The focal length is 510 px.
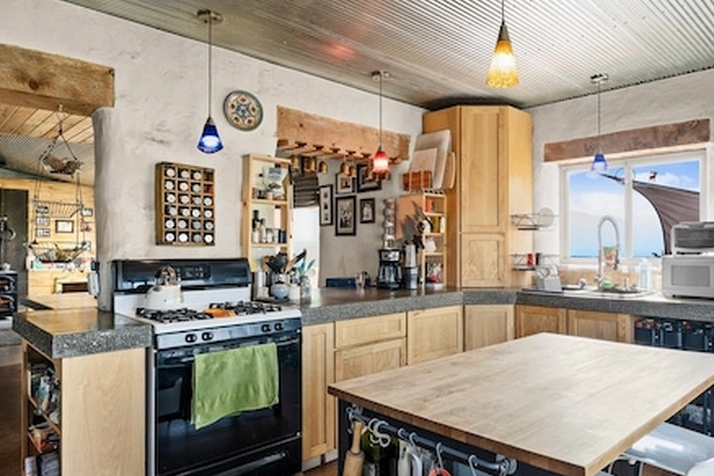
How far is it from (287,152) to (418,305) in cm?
165

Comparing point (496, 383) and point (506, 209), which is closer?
point (496, 383)

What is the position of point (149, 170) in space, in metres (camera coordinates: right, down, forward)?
(-1.21, -0.39, 3.17)

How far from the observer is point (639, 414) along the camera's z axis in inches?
48.5

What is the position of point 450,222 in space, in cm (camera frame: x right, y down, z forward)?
(84, -13, 441)

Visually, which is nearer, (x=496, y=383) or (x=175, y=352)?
(x=496, y=383)

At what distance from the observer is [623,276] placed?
395 centimetres

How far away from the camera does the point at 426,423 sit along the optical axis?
4.08 ft

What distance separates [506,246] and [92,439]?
3241 millimetres

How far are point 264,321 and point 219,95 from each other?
1614 mm

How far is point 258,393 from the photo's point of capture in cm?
256

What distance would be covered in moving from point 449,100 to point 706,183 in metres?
2.17

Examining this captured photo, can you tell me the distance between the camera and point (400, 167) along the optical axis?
466 centimetres

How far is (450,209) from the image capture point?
4413 millimetres

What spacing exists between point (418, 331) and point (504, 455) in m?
2.46

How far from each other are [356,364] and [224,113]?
1840mm

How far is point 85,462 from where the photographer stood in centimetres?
218

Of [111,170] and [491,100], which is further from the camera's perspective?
[491,100]

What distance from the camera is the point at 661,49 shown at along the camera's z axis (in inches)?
128

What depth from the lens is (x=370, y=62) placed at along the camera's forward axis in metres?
3.67

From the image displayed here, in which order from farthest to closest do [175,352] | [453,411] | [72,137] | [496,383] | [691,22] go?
[72,137]
[691,22]
[175,352]
[496,383]
[453,411]

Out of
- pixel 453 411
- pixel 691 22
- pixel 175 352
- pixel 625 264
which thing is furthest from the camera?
pixel 625 264

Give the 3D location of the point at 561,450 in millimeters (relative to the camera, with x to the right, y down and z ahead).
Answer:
(438, 455, 1018)
